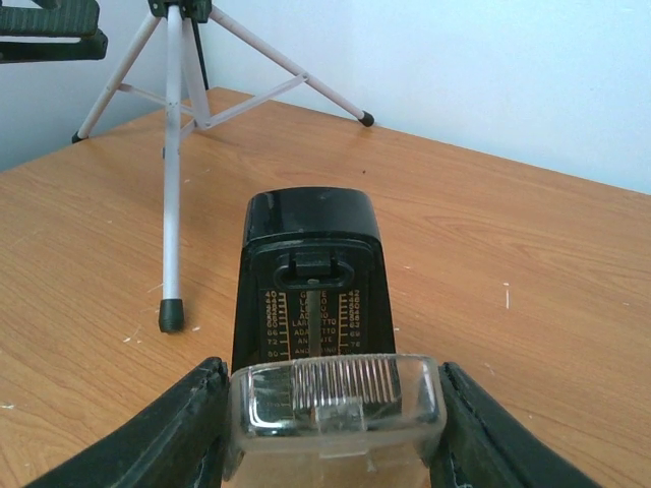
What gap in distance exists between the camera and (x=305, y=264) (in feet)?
0.336

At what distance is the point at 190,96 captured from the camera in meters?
0.462

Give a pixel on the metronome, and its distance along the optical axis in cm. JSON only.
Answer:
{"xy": [310, 276], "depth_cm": 10.6}

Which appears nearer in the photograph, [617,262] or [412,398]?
[412,398]

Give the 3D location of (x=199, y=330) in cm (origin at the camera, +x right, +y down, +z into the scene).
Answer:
(-10.3, 7.3, 32.6)

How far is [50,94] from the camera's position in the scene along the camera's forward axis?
61.0 cm

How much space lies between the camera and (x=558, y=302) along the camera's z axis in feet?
1.157

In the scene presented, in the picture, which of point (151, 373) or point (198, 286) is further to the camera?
point (198, 286)

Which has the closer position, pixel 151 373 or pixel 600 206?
pixel 151 373

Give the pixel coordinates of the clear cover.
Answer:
(338, 390)

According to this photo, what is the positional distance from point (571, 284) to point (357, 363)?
0.369 metres

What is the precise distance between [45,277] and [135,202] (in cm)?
13.2

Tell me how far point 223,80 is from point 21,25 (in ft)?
2.214

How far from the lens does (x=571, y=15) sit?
0.446 m

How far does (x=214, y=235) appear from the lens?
422 millimetres

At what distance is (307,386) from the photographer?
75mm

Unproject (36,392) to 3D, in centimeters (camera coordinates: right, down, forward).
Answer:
(-20.7, 10.8, 28.2)

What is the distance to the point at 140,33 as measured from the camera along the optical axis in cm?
44.1

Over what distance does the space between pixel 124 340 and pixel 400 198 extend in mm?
326
